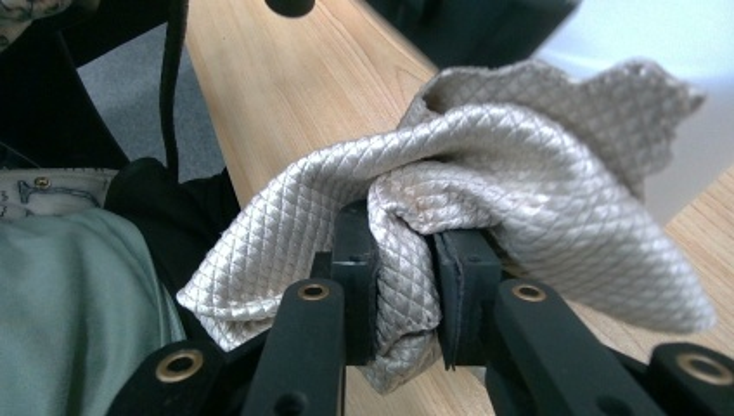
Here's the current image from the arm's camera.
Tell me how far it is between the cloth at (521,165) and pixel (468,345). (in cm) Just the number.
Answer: 3.8
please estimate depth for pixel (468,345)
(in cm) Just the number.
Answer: 7.6
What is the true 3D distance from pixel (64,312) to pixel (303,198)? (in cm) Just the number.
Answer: 17.6
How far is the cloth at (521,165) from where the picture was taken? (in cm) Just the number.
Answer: 7.6
